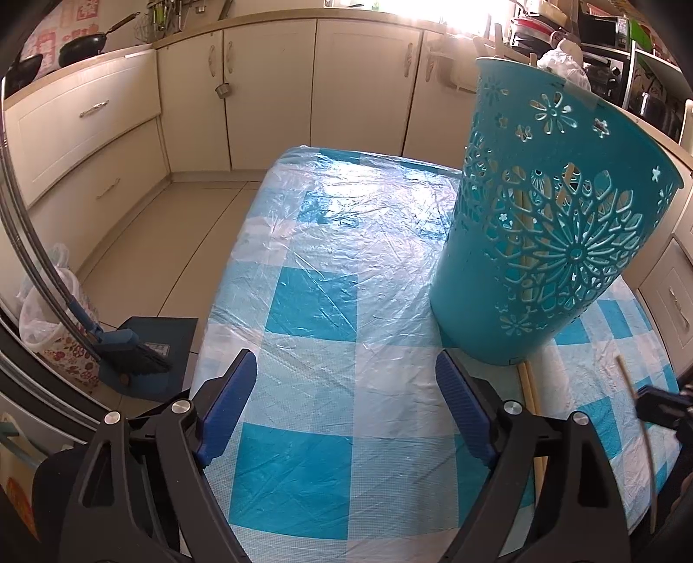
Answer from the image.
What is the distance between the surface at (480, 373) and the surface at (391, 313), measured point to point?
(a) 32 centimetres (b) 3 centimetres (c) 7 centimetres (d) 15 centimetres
(c)
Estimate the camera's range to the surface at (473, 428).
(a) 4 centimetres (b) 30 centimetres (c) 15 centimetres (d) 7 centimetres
(d)
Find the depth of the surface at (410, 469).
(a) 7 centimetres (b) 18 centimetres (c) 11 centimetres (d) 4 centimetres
(c)
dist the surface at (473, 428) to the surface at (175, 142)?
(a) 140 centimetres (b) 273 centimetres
(a)
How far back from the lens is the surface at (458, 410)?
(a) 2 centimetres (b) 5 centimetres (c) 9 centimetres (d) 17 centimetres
(c)
